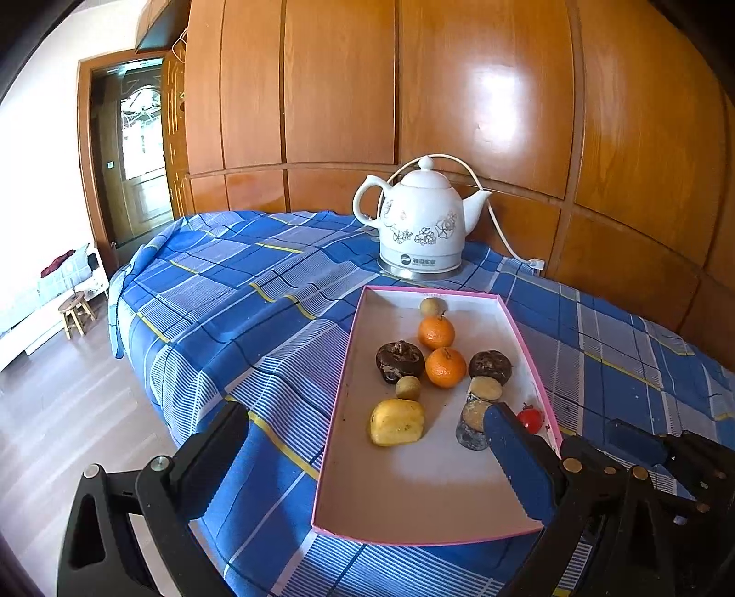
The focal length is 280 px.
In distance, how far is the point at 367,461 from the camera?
0.203m

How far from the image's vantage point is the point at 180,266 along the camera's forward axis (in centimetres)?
53.9

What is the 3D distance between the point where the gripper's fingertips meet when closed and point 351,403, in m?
0.128

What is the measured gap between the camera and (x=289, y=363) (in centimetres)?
27.3

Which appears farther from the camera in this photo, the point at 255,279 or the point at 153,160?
the point at 153,160

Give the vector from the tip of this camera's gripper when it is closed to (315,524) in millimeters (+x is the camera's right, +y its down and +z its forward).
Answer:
(-30, 90, 8)

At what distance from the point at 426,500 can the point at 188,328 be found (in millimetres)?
341

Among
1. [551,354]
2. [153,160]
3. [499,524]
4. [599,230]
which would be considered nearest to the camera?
[499,524]

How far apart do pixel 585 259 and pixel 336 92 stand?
702 millimetres

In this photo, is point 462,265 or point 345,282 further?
point 462,265

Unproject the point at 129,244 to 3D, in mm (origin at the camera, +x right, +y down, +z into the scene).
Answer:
(-3165, -1026, 2707)

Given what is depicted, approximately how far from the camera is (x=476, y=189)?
0.514 metres

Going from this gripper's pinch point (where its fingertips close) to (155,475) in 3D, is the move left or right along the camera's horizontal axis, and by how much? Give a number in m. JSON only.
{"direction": "left", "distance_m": 0.060}

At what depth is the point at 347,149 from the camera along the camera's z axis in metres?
0.623

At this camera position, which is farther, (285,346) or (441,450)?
(285,346)

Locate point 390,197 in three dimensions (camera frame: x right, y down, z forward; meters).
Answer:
(0.040, -0.201, 0.433)

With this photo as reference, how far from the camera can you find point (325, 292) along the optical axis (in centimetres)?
41.5

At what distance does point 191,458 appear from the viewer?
66 mm

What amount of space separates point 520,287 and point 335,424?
39.7 cm

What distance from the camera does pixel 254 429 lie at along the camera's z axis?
0.214 meters

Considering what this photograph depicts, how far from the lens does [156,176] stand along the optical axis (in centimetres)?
280.2

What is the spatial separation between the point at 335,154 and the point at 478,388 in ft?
2.201

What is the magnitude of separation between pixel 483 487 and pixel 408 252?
0.351m

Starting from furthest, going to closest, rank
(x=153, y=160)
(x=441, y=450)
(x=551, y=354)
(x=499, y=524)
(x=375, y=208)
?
(x=153, y=160) → (x=375, y=208) → (x=551, y=354) → (x=441, y=450) → (x=499, y=524)

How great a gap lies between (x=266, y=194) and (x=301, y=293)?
0.655 meters

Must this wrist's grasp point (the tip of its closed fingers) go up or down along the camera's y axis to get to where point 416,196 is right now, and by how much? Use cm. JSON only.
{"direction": "up", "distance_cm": 22.5}

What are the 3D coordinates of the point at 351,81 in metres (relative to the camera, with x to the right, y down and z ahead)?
(-0.035, -0.585, 0.506)
